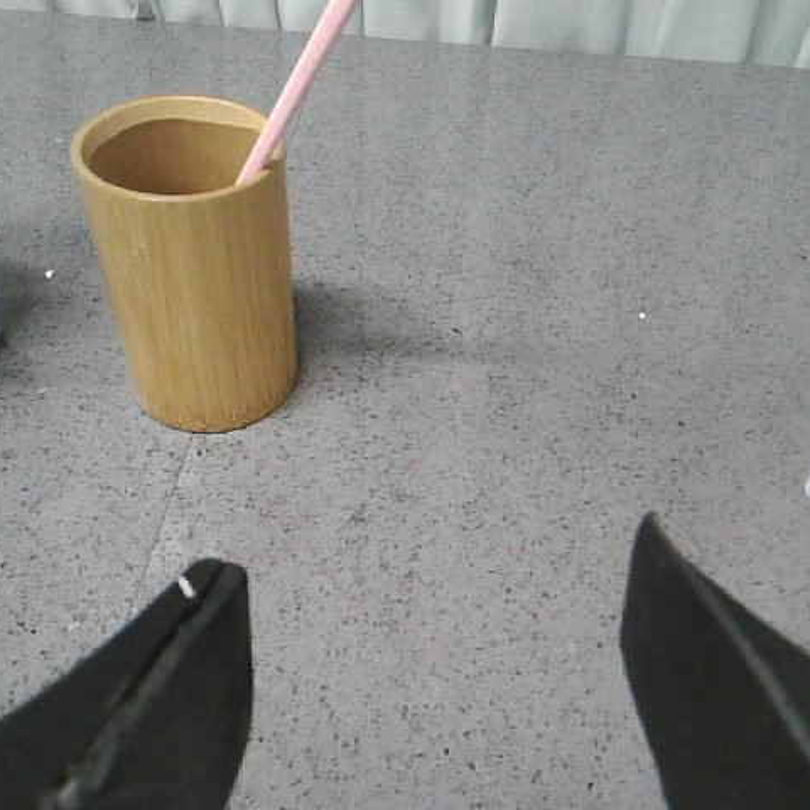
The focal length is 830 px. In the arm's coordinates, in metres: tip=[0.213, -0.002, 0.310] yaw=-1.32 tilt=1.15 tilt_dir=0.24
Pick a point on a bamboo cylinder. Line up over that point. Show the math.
Bamboo cylinder: at (194, 269)
Going straight down, the gripper lands: below the picture
Offset right in the picture ≈ -0.089 m
Offset up in the picture ≈ 0.204 m
Picture right, in the arm's axes = (cos(yaw), sin(yaw)) = (cos(-1.32), sin(-1.32)) = (0.248, -0.969)
Picture up, in the arm's axes = (-sin(yaw), cos(yaw)) = (0.969, 0.248)
Move = offset right · picture right + offset up · picture up = -0.089 · (0.248, -0.969) + 0.204 · (0.969, 0.248) = (0.176, 0.137) m
New position = tip + move = (0.213, -0.002) + (0.176, 0.137) = (0.389, 0.135) m
Length of the move = √(0.176² + 0.137²) = 0.223 m
Lined up before moving (within 0.02 m)? 0.223 ≥ 0.02, so no
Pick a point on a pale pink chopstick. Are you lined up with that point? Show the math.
Pale pink chopstick: at (301, 80)
Going straight down, the gripper lands: below the picture
Offset right in the picture ≈ -0.042 m
Offset up in the picture ≈ 0.221 m
Picture right, in the arm's axes = (cos(yaw), sin(yaw)) = (cos(-1.32), sin(-1.32)) = (0.248, -0.969)
Picture up, in the arm's axes = (-sin(yaw), cos(yaw)) = (0.969, 0.248)
Move = offset right · picture right + offset up · picture up = -0.042 · (0.248, -0.969) + 0.221 · (0.969, 0.248) = (0.204, 0.096) m
New position = tip + move = (0.213, -0.002) + (0.204, 0.096) = (0.417, 0.094) m
Length of the move = √(0.204² + 0.096²) = 0.225 m
Lined up (within 0.02 m)? 0.225 ≥ 0.02, so no
